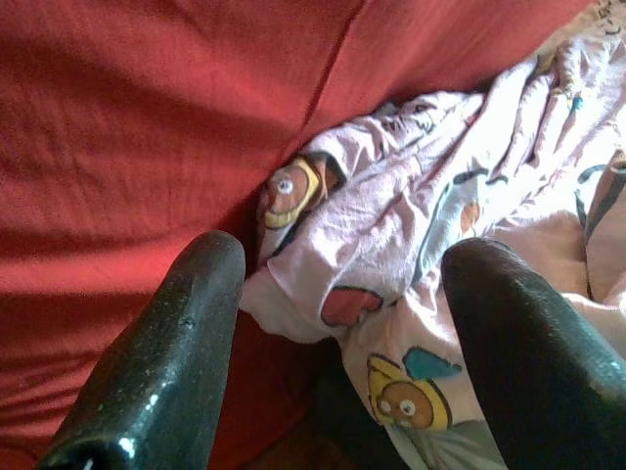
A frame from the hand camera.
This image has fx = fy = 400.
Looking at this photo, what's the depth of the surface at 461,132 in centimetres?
42.0
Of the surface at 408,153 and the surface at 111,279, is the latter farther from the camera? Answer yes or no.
no
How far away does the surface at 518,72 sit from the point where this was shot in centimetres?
57.7
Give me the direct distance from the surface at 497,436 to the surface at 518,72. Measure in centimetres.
63.3
